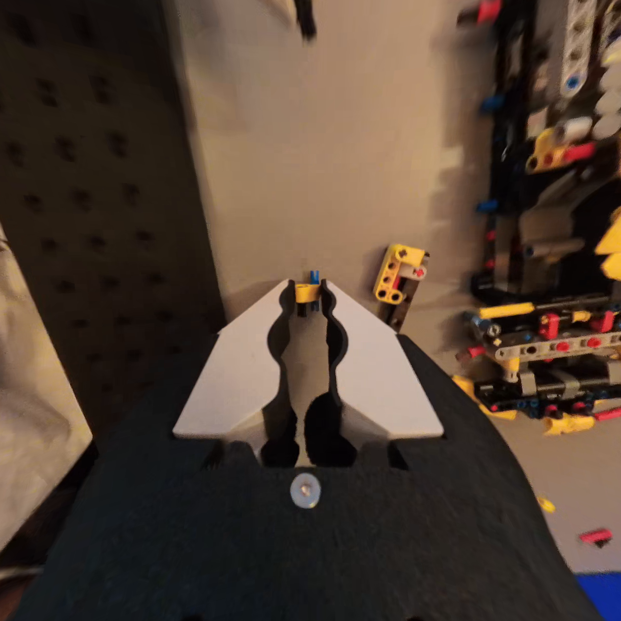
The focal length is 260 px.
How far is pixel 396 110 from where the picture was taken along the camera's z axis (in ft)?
0.438

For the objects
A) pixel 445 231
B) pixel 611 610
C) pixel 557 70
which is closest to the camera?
pixel 557 70

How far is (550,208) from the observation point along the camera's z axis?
0.131m

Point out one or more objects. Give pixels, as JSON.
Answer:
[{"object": "blue pin", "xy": [315, 277]}]

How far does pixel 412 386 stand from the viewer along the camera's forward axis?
0.246ft

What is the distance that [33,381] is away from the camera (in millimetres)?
183

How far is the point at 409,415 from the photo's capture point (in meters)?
0.067

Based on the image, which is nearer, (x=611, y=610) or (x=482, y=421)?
(x=482, y=421)

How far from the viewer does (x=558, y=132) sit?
0.101 metres

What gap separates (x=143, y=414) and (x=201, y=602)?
43 mm

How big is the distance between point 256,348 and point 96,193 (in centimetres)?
11.5

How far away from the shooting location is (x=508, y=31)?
0.379ft

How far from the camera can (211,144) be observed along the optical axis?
0.137m

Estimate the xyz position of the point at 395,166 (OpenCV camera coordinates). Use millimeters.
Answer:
(46, -78, 141)

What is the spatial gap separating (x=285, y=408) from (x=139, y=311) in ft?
0.374

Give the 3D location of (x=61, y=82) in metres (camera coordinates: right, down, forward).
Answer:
(-0.107, -0.097, 0.112)

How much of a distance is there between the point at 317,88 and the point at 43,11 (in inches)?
4.48

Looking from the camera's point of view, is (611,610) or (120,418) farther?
(611,610)
